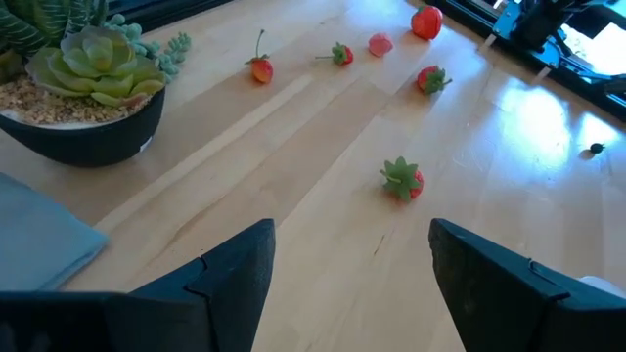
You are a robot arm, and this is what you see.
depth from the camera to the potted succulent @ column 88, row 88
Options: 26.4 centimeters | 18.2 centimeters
18.2 centimeters

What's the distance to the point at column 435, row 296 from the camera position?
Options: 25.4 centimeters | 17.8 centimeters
25.4 centimeters

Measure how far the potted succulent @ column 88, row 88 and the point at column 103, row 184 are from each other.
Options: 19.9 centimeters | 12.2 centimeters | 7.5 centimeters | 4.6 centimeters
7.5 centimeters

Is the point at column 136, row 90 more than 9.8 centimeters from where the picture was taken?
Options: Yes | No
Yes

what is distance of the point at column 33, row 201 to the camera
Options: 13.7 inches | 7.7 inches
7.7 inches

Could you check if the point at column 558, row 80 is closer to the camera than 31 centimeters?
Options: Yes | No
No

